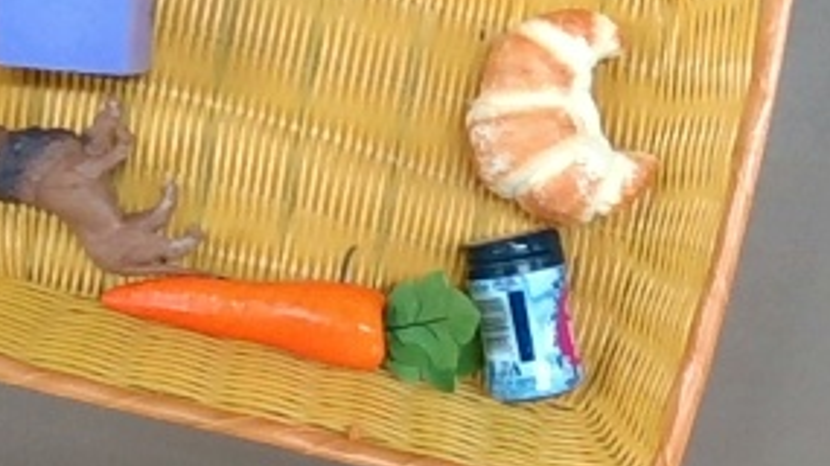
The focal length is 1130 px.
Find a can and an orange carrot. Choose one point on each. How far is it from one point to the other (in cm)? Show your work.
Can: pixel (519, 272), depth ≈ 52.9 cm
Orange carrot: pixel (324, 321), depth ≈ 54.3 cm
Gap in the image plane ≈ 9.5 cm
Depth gap = 54.3 - 52.9 = 1.4 cm
Total distance = √(gap in the image plane² + depth gap²) = √(9.5² + 1.4²) = 9.6 cm
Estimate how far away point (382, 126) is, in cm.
55.3
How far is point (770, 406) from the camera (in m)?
0.586
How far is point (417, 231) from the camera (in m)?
0.563
